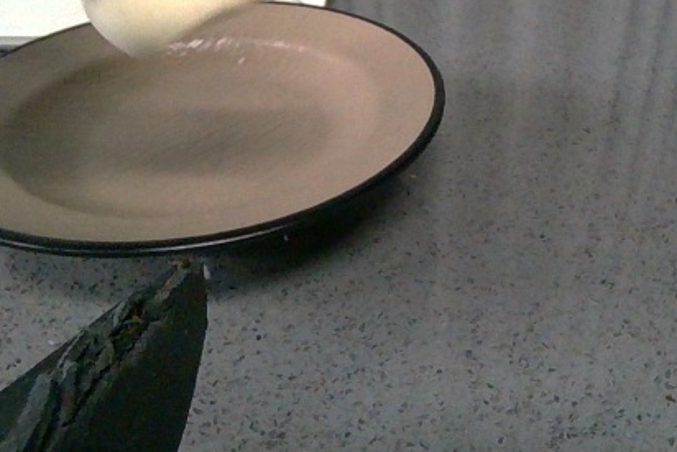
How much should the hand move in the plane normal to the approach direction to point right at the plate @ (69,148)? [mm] left 161, down 85
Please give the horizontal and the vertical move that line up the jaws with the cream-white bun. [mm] left 88, up 4
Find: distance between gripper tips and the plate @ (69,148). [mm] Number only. 254
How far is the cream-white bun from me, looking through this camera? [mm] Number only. 199
